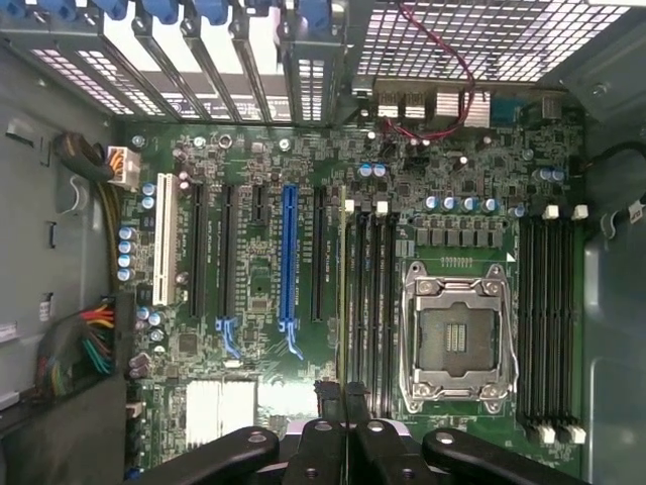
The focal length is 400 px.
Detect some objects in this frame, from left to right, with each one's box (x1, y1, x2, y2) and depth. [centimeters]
1. multicolored wire bundle: [81, 304, 114, 375]; 23.5 cm
2. multicolored wire bundle: [109, 150, 124, 177]; 24.4 cm
3. green computer motherboard: [122, 110, 583, 476]; 27.4 cm
4. white expansion slot: [152, 174, 178, 306]; 26.1 cm
5. black memory slot: [189, 183, 208, 318]; 26.7 cm
6. blue expansion slot: [215, 318, 241, 359]; 25.9 cm
7. black memory slot: [218, 185, 238, 318]; 26.8 cm
8. black memory slot: [251, 185, 268, 225]; 26.8 cm
9. blue expansion slot: [279, 185, 303, 360]; 26.4 cm
10. black memory slot: [311, 187, 326, 321]; 27.4 cm
11. black memory slot: [350, 213, 368, 382]; 27.3 cm
12. black memory slot: [365, 214, 383, 415]; 27.5 cm
13. black memory slot: [379, 214, 399, 418]; 27.4 cm
14. silver cpu socket: [398, 262, 518, 413]; 27.3 cm
15. black memory slot: [517, 218, 534, 425]; 27.3 cm
16. black memory slot: [530, 219, 548, 424]; 27.4 cm
17. black memory slot: [546, 221, 563, 425]; 27.5 cm
18. black memory slot: [559, 222, 575, 420]; 27.2 cm

